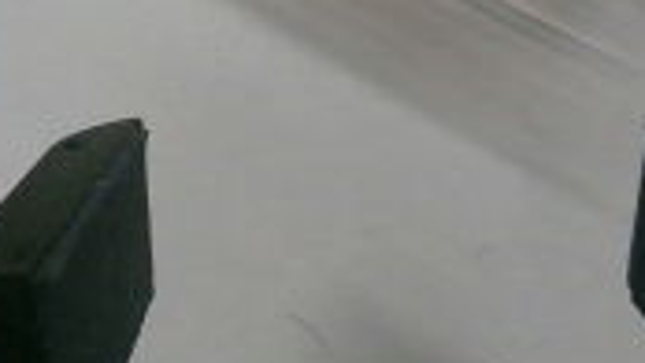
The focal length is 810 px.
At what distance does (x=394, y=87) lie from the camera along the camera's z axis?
0.172 meters

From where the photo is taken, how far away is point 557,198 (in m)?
0.161

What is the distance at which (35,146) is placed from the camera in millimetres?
159

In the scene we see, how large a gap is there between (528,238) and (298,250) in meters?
0.044

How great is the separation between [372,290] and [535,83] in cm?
6.1

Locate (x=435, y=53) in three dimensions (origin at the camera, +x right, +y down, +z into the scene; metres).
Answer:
(0.025, -0.028, 0.177)

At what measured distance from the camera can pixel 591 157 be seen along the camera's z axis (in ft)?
0.546

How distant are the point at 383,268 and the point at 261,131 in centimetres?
3.8

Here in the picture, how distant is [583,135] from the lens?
0.554ft

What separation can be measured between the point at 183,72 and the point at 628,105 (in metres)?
0.096

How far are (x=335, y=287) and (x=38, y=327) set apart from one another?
85 millimetres

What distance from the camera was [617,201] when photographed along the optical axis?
0.531 feet

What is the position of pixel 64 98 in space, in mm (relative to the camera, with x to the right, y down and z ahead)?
(-53, -17, 164)

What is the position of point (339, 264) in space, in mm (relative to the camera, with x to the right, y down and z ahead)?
(3, 15, 151)

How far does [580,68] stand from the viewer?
0.178 m

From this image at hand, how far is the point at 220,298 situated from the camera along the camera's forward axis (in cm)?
14.7

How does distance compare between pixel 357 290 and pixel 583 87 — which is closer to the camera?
pixel 357 290

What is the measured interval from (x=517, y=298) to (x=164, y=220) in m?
0.067

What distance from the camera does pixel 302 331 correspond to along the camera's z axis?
0.145 metres
